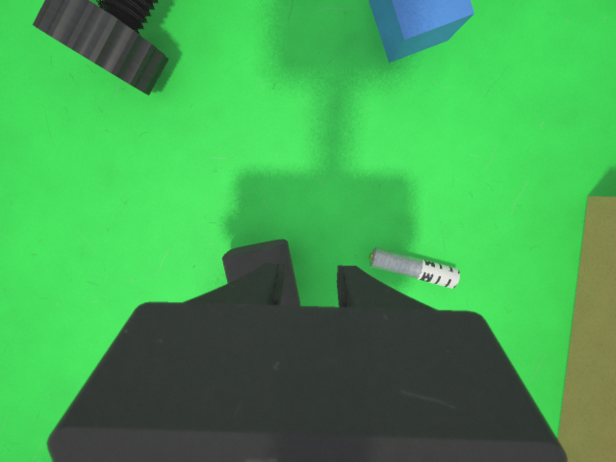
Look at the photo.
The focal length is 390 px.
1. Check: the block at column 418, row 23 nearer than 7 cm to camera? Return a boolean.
false
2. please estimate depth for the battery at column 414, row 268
19.3 cm
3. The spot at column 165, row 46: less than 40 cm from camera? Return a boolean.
true
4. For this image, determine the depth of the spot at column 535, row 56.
19.3 cm
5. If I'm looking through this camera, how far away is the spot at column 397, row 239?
20.2 cm
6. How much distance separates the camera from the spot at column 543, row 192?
20.0 cm
